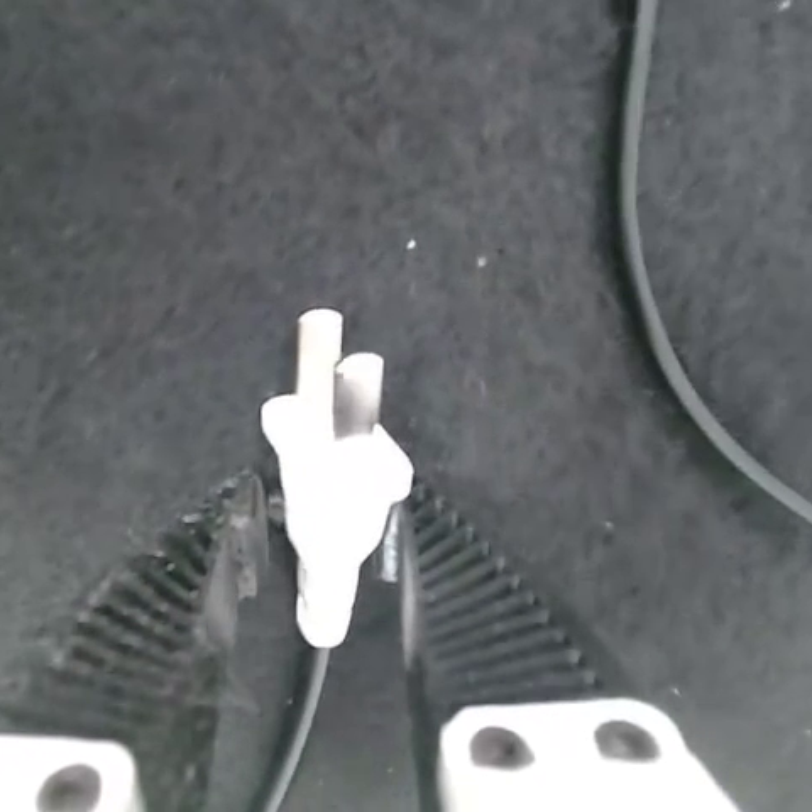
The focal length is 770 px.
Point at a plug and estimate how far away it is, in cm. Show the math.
Location: (335, 467)
Edges: (280, 486), (410, 462)
Size in the image = sqrt((410 - 280)^2 + (486 - 462)^2) = 132 px
Real size ≈ 2.0 cm
Depth = focal length * real size / size in the image = 770 * 2.0 / 132 = 11.7 cm
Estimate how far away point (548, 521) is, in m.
0.126
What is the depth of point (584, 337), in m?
0.116
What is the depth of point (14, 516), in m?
0.117
